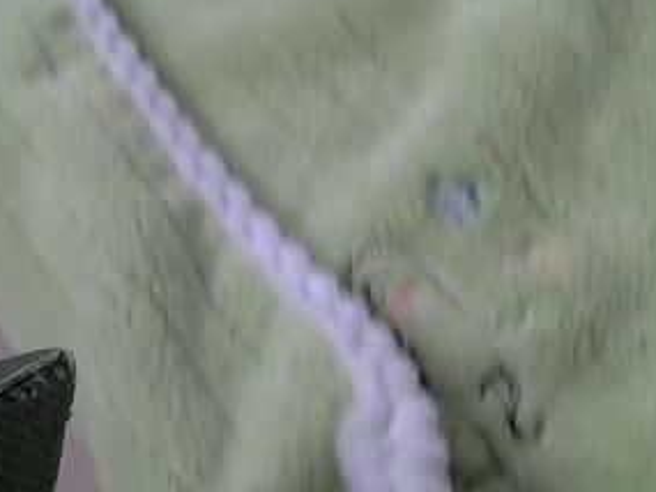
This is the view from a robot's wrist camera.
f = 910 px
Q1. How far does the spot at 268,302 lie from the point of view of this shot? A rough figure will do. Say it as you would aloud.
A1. Fifteen centimetres

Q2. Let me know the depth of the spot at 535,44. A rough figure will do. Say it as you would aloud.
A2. Eighteen centimetres

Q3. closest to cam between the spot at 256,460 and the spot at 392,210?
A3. The spot at 256,460

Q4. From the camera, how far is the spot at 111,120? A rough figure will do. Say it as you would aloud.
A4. Eighteen centimetres

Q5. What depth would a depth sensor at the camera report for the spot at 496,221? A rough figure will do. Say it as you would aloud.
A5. Sixteen centimetres

